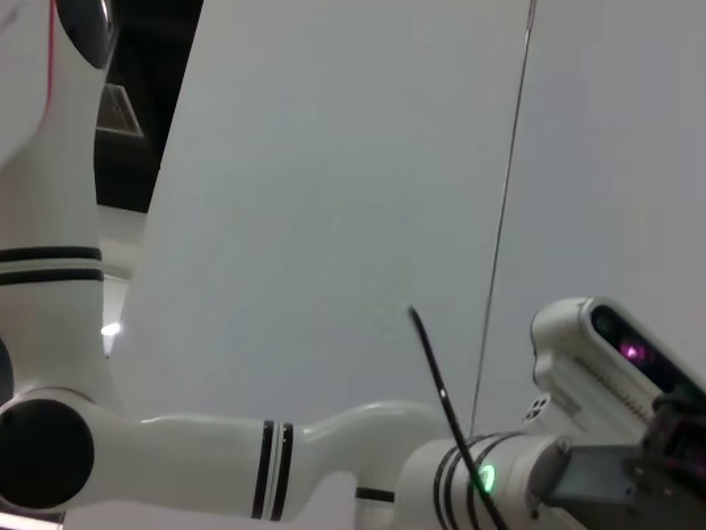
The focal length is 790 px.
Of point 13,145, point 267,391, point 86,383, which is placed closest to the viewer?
point 13,145

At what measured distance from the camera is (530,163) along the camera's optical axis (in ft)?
2.864

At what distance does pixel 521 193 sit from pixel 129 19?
293.3 centimetres

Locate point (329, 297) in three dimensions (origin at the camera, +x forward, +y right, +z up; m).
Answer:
(0.826, -0.025, -0.034)

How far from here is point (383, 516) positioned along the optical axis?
489mm

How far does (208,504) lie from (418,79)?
57.2 centimetres

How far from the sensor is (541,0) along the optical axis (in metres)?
0.921

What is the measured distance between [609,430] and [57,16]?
34.7 cm

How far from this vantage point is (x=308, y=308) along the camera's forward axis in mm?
822

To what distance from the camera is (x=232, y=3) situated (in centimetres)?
91.5

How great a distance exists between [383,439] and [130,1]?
318.5cm

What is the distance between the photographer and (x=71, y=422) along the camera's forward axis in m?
0.443

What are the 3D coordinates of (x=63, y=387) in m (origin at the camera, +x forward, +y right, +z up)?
(0.460, -0.167, -0.071)

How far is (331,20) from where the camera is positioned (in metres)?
0.911

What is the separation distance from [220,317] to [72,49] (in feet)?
1.386

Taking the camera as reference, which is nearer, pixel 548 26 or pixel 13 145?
pixel 13 145

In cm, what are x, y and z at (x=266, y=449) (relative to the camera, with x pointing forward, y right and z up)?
(47.7, -5.2, -11.1)

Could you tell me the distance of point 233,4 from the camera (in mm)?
914

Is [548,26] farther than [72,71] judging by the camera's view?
Yes

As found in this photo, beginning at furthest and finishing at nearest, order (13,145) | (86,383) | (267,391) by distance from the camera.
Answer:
1. (267,391)
2. (86,383)
3. (13,145)

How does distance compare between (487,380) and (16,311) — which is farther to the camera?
(487,380)

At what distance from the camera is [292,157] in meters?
0.865
